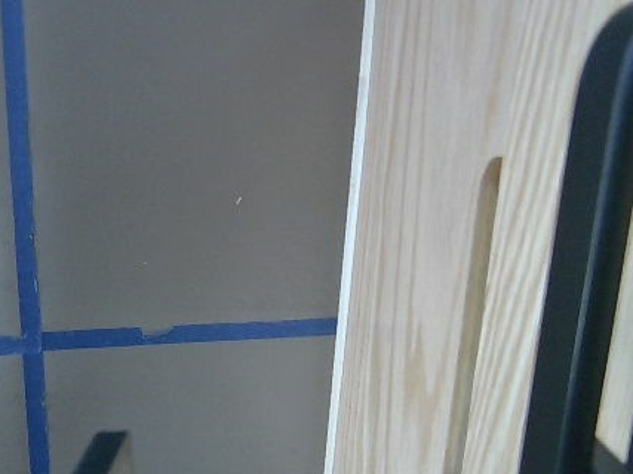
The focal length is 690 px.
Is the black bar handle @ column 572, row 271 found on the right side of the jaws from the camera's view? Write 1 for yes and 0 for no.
1

